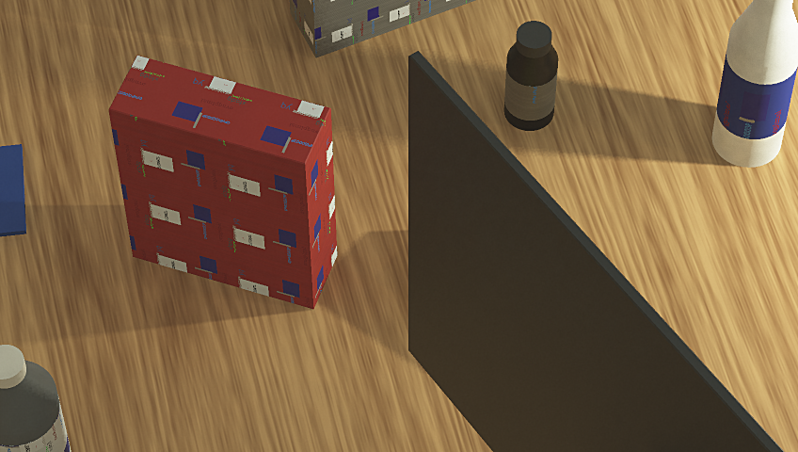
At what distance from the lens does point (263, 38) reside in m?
2.166

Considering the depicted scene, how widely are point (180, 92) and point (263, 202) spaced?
0.108 metres

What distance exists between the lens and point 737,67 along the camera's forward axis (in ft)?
6.520

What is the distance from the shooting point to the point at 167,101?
1868 millimetres

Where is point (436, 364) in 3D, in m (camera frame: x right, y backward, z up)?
(0.028, -1.852, -0.106)

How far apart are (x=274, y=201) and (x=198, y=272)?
15.6 centimetres

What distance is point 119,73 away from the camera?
214.3 cm

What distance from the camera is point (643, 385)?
5.019 ft

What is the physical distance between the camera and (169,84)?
1878 mm

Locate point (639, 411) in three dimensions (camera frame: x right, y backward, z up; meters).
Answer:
(0.155, -1.556, -0.120)

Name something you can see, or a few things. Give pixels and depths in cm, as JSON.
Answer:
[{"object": "bottle", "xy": [531, 77], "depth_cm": 204.5}]

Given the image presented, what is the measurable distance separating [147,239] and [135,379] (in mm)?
119

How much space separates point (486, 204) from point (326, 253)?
0.404m

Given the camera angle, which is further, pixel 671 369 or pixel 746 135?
pixel 746 135

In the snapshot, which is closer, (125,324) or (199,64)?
(125,324)

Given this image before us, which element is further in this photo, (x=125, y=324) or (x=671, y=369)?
(x=125, y=324)

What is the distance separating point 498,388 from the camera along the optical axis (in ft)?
5.774

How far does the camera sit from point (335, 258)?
2.027 meters
